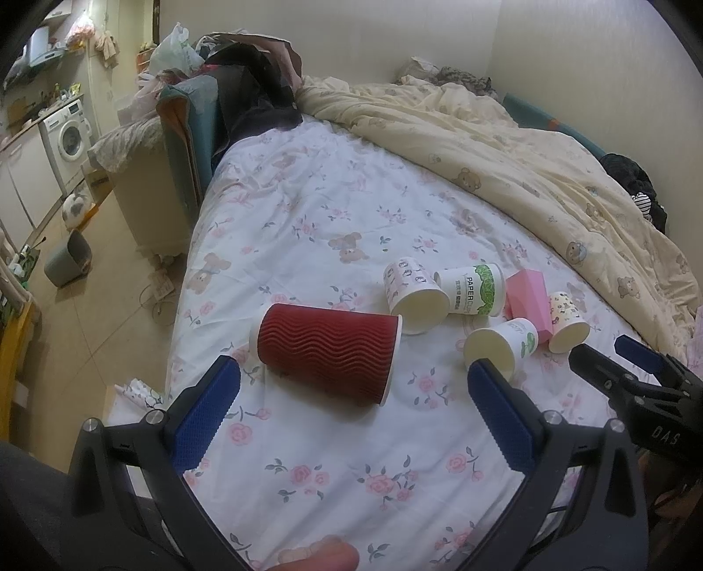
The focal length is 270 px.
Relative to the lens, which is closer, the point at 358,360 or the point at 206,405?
the point at 206,405

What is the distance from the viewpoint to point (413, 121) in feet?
2.069

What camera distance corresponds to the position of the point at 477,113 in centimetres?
94.4

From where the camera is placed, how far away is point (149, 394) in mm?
452

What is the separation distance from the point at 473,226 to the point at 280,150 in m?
0.449

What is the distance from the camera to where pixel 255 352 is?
0.759 ft

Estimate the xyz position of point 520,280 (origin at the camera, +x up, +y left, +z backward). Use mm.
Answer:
(2, -241, -337)

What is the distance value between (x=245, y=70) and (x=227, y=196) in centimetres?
62.7

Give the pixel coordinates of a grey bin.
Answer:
[66, 259]

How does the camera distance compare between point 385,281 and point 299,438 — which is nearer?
point 299,438

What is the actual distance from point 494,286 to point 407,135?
480mm

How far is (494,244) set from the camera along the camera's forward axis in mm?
451

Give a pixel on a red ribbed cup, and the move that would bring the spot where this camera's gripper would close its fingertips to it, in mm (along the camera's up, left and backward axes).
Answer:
(327, 352), offset (-22, 20, -83)

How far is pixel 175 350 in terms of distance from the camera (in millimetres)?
237

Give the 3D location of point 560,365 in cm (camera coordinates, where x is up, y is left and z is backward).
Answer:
(-12.0, -30.0, -29.4)

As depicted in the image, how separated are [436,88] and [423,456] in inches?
57.26

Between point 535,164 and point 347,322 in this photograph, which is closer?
point 347,322

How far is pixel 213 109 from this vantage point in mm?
425

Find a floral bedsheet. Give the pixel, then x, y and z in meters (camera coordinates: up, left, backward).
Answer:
(334,211), at (0.119, 0.031, -0.445)

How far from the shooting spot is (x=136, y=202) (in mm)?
619
